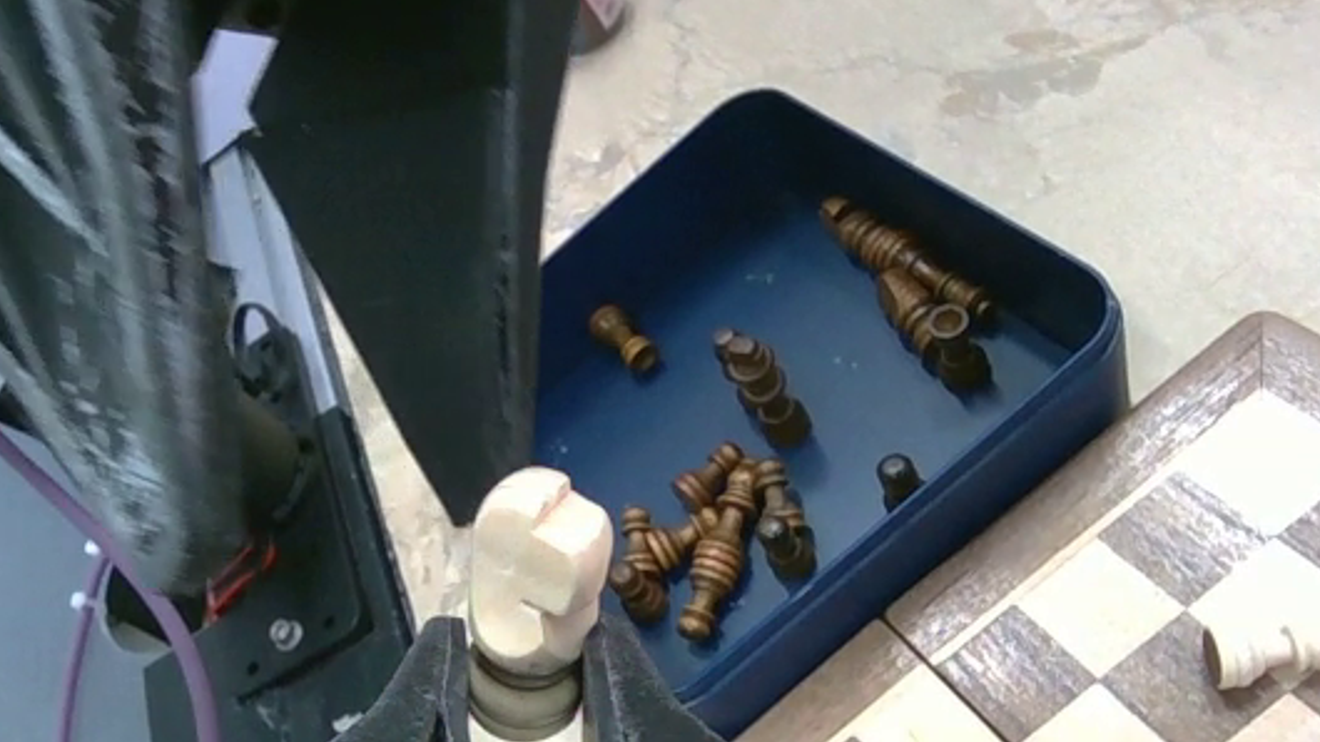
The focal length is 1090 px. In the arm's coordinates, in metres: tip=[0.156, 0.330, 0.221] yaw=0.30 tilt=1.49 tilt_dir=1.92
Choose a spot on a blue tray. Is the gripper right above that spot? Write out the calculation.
Blue tray: pixel (708, 252)
Where the gripper would land: (528, 635)
Gap right in the image ~ -0.022 m, ignoring height (the point only appears right of the landing spot because of the viewpoint)
Gap up in the image ~ 0.271 m
Image right, in the arm's axes = (cos(yaw), sin(yaw)) = (cos(0.30), sin(0.30)) = (0.955, 0.296)
Image up, in the arm's axes = (-sin(yaw), cos(yaw)) = (-0.296, 0.955)
Move = gap right * image right + gap up * image up = -0.022 * (0.955, 0.296) + 0.271 * (-0.296, 0.955) = (-0.101, 0.252) m
Target = tip + move = (0.156, 0.330) + (-0.101, 0.252) = (0.055, 0.582) m
Distance to move = sqrt((-0.101)**2 + 0.252**2) = 0.271 m
Lined up (within 0.02 m)? 0.271 >= 0.02, so no
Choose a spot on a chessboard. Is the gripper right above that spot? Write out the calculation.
Chessboard: pixel (1293, 494)
Where the gripper would land: (528, 635)
Gap right in the image ~ 0.131 m
Gap up in the image ~ 0.093 m
Image right, in the arm's axes = (cos(yaw), sin(yaw)) = (cos(0.30), sin(0.30)) = (0.955, 0.296)
Image up, in the arm's axes = (-sin(yaw), cos(yaw)) = (-0.296, 0.955)
Move = gap right * image right + gap up * image up = 0.131 * (0.955, 0.296) + 0.093 * (-0.296, 0.955) = (0.098, 0.128) m
Target = tip + move = (0.156, 0.330) + (0.098, 0.128) = (0.254, 0.458) m
Distance to move = sqrt(0.098**2 + 0.128**2) = 0.161 m
Lined up (within 0.02 m)? 0.161 >= 0.02, so no
